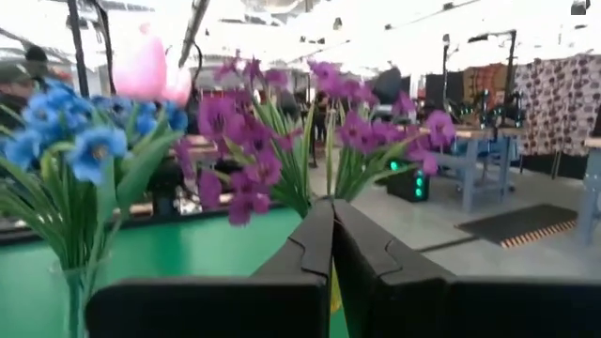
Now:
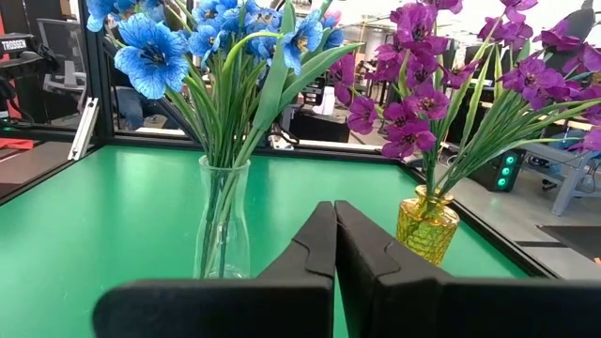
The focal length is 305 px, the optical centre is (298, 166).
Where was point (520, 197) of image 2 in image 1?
[437, 203]
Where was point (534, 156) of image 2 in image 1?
[438, 164]
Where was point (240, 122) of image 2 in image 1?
[87, 218]
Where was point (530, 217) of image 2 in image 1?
[447, 219]
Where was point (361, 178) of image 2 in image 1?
[271, 226]
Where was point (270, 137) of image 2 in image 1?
[177, 202]
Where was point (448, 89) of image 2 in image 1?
[283, 152]
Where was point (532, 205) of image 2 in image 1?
[447, 207]
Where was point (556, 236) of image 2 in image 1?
[470, 231]
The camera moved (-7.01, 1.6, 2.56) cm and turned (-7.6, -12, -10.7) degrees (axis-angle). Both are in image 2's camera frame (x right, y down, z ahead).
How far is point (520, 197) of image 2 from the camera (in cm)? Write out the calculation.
Same point in image 1: (437, 203)
Lens distortion: small
With the camera's turn undone = (437, 203) rotated by (7.6, 12, 10.7) degrees = (514, 199)
Disparity in x = 514 - 520 = -6 px, too small to triangulate
Estimated depth ~ 306.5 cm
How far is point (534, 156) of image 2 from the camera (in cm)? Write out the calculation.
Same point in image 1: (438, 164)
Lens distortion: small
With the camera's turn undone = (438, 164) rotated by (7.6, 12, 10.7) degrees = (527, 157)
Disparity in x = 527 - 534 = -7 px, too small to triangulate
Estimated depth ~ 315.6 cm
